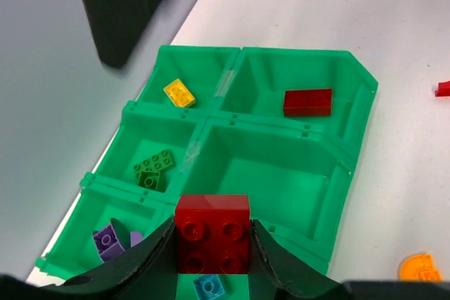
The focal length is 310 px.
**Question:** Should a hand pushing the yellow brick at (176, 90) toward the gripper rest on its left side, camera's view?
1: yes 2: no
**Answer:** 1

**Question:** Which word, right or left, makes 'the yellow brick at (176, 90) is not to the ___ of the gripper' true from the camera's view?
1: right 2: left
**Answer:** 1

